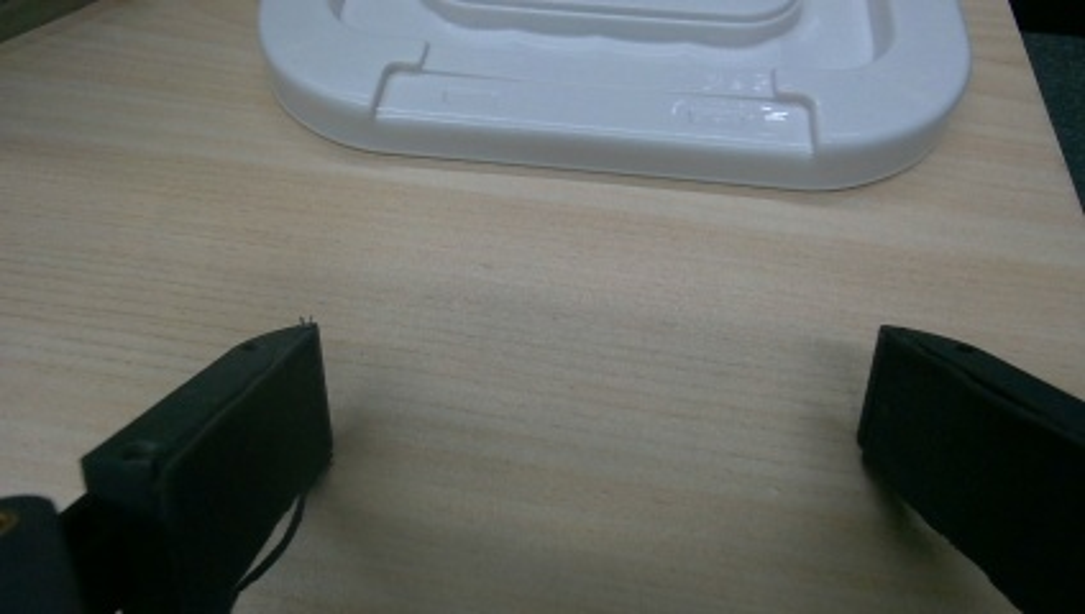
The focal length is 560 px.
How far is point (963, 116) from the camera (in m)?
0.133
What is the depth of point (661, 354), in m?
0.106
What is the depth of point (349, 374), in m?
0.104
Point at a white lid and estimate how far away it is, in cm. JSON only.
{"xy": [763, 93], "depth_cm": 12.3}
